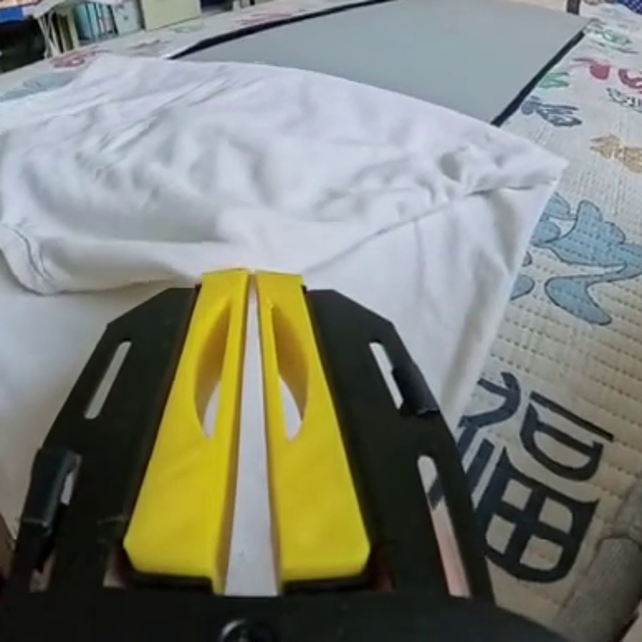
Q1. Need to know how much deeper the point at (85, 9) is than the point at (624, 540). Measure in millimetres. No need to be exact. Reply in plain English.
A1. From the camera, the point at (85, 9) is more distant than the point at (624, 540) by 2237 millimeters.

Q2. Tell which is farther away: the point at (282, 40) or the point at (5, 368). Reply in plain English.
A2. Depth comparison of the point at (282, 40) and the point at (5, 368): the farther is the point at (282, 40).

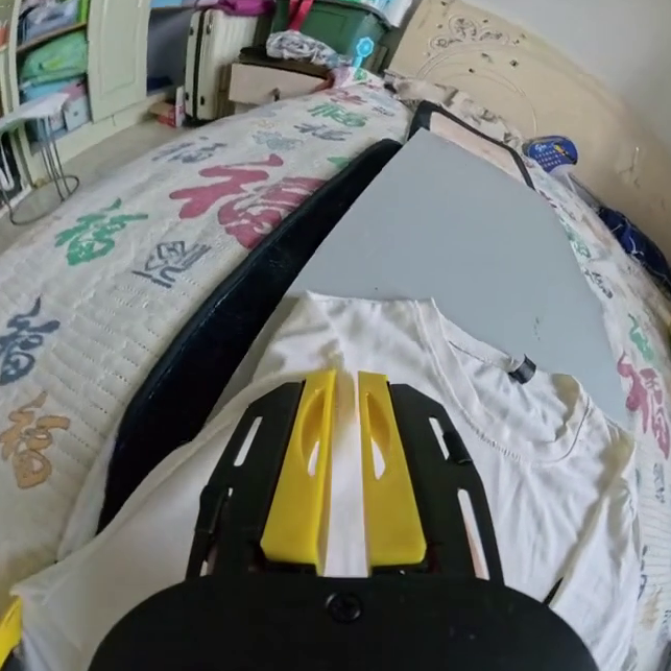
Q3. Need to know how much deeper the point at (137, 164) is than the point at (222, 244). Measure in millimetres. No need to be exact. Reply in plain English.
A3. From the camera, the point at (137, 164) is more distant than the point at (222, 244) by 113 millimeters.

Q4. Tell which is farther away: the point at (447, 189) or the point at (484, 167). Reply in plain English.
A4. Depth comparison of the point at (447, 189) and the point at (484, 167): the farther is the point at (484, 167).

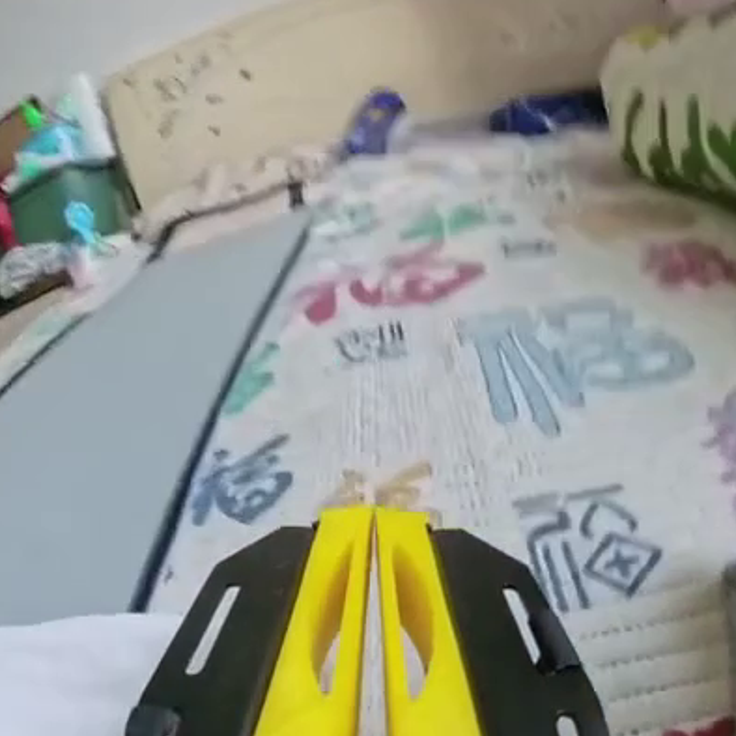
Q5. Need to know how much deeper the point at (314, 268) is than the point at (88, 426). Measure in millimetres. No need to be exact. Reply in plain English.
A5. From the camera, the point at (314, 268) is more distant than the point at (88, 426) by 308 millimeters.

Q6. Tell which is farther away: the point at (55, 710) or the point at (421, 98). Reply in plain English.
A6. Depth comparison of the point at (55, 710) and the point at (421, 98): the farther is the point at (421, 98).

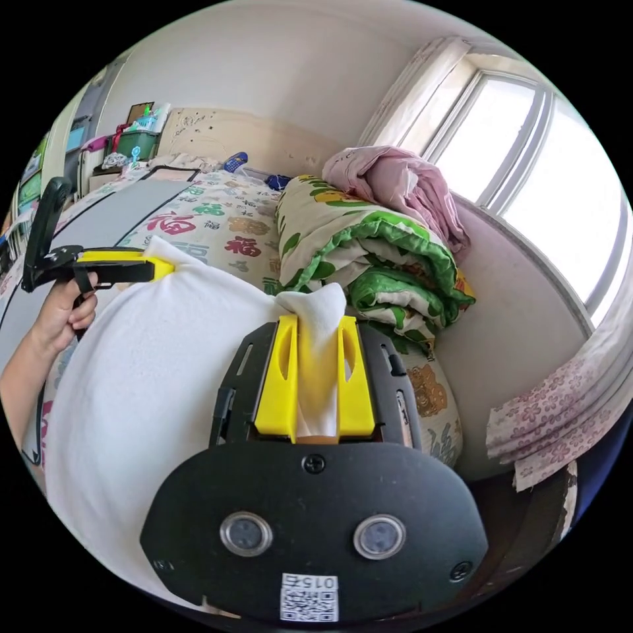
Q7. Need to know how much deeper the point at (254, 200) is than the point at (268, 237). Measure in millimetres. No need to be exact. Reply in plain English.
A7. From the camera, the point at (254, 200) is more distant than the point at (268, 237) by 308 millimeters.

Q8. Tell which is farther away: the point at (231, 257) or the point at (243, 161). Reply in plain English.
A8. Depth comparison of the point at (231, 257) and the point at (243, 161): the farther is the point at (243, 161).

